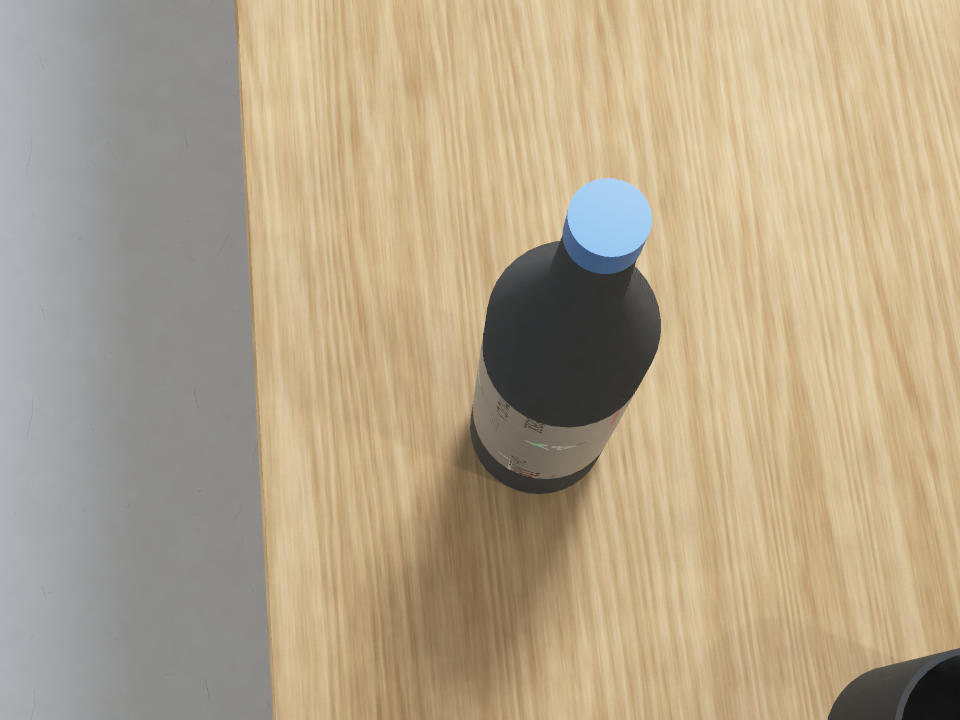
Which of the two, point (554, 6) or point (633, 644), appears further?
point (554, 6)

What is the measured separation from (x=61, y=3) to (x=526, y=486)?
1.352 metres

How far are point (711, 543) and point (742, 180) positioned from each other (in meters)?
0.221

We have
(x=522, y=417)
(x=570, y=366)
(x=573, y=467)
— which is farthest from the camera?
(x=573, y=467)

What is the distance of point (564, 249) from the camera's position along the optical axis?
0.502 metres

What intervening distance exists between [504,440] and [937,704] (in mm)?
279

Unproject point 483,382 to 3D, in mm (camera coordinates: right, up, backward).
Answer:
(2, -11, -644)

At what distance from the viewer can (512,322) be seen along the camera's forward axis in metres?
0.569

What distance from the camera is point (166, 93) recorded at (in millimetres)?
1801

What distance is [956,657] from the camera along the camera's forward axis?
65.9cm

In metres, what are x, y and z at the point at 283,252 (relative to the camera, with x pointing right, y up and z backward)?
(-0.114, 0.062, -0.794)

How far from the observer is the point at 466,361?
0.779 meters

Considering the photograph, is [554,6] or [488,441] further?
[554,6]

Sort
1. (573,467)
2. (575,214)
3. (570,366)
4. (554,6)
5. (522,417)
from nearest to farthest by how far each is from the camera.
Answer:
1. (575,214)
2. (570,366)
3. (522,417)
4. (573,467)
5. (554,6)

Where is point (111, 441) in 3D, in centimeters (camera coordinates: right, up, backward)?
(-44.7, -9.9, -166.1)

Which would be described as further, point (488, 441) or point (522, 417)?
point (488, 441)

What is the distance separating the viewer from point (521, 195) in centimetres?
81.1

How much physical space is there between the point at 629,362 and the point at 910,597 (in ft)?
0.923

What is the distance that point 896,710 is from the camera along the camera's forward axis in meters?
0.624

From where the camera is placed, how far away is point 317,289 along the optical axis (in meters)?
0.788

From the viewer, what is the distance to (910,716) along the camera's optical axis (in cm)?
72.8

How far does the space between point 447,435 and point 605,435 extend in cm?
12.8

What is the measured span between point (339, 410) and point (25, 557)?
3.232 ft
